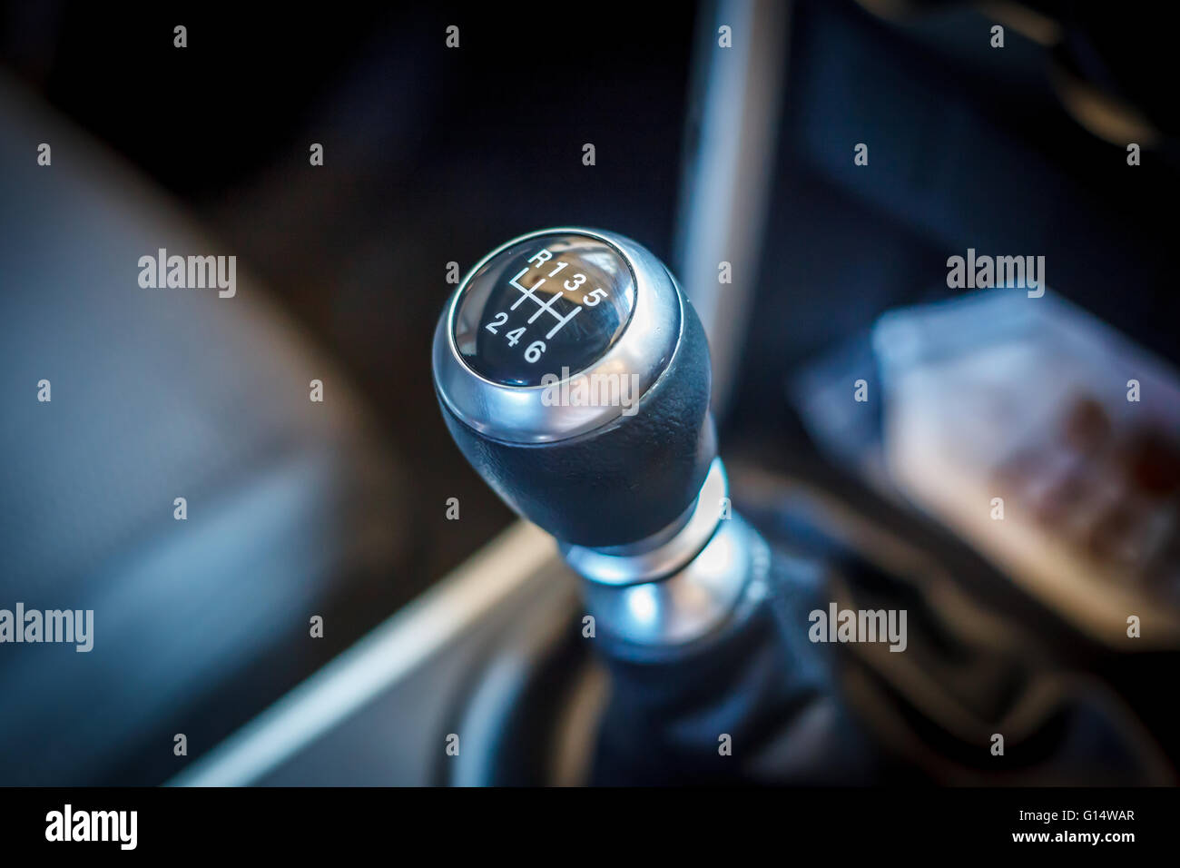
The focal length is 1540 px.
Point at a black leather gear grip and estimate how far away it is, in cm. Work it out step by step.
Location: (614, 459)
Opposite edges: (510, 505), (708, 415)
Apparent size = √((708 - 510)² + (505 - 415)²) = 217 px
Physical size ≈ 4.3 cm
Depth = focal length × physical size / apparent size = 1540 × 4.3 / 217 = 30.5 cm
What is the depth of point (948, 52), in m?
0.419
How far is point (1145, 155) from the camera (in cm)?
37.3
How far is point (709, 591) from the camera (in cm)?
35.4
